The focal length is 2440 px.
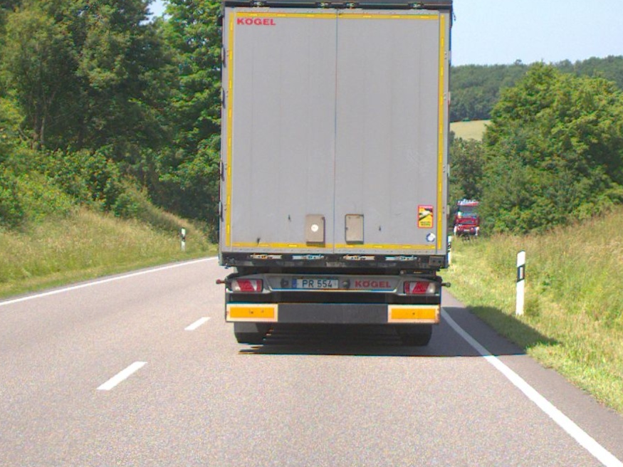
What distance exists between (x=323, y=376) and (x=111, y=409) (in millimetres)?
4811

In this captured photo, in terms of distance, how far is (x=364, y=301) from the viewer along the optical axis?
28384 millimetres

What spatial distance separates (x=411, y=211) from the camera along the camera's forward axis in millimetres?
26092

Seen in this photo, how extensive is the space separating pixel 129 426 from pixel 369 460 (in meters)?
2.74

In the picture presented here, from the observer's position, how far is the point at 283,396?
20839 millimetres

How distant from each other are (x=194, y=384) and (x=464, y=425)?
179 inches

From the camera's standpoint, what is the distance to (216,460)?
15246 millimetres

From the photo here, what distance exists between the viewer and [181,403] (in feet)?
64.8

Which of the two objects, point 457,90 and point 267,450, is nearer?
point 267,450

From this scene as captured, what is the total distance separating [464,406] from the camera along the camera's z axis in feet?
65.6

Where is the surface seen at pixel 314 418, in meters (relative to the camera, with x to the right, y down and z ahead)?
(0.02, 1.40, 18.58)

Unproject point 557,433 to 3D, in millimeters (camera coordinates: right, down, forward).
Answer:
(1771, 1429, 17558)

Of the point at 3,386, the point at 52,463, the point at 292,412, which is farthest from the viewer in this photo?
the point at 3,386

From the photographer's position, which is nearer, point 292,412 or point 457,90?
point 292,412

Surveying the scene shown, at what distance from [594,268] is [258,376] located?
2736cm

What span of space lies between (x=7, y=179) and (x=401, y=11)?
2109 inches

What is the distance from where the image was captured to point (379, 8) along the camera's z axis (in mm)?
26106

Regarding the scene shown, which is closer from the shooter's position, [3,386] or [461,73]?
[3,386]

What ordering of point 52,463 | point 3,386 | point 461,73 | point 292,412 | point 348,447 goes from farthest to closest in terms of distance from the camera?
point 461,73, point 3,386, point 292,412, point 348,447, point 52,463

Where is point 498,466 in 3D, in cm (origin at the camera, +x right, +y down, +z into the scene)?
(116, 144, 1512)

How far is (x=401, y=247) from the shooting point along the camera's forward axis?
26061 millimetres

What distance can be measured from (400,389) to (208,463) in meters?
6.86

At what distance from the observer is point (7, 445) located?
1623 cm
